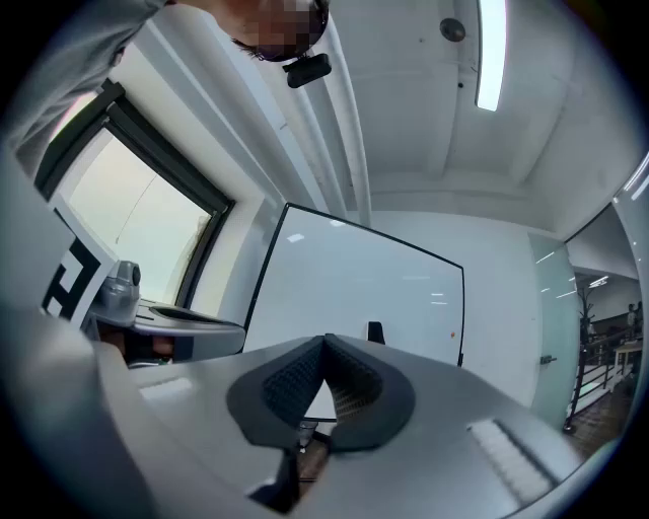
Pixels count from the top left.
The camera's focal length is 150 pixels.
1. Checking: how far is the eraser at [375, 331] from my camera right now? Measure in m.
0.576 m
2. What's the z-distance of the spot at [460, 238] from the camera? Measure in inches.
52.6 in
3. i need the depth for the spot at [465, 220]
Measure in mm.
1397 mm
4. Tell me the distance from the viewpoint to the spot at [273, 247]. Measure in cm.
60.7 cm
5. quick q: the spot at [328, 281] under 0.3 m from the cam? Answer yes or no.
No
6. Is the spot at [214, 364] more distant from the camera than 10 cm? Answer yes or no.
No
